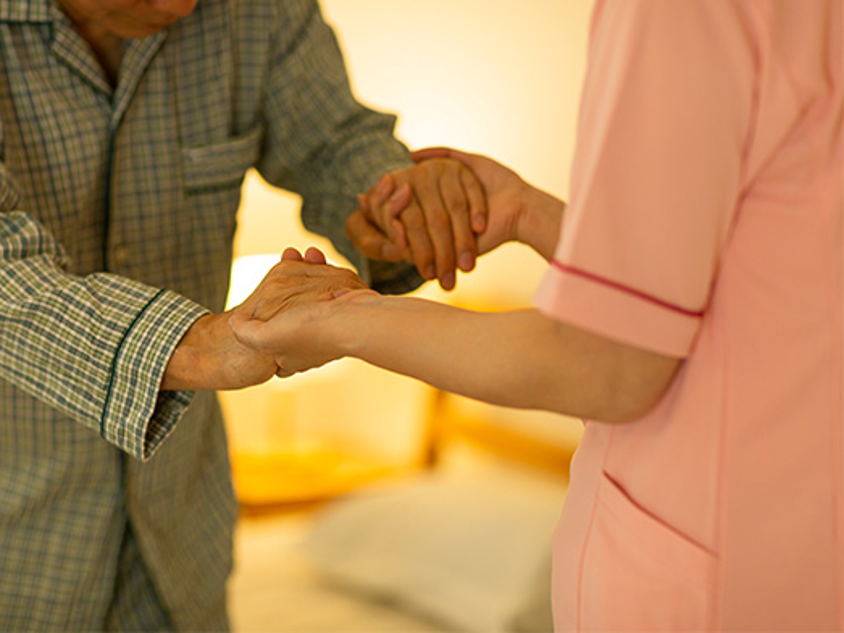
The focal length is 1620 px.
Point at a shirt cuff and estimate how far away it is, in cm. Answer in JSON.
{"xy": [144, 377], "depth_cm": 117.5}
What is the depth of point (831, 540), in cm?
96.5
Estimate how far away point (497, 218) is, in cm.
134.3
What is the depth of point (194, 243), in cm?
149.8
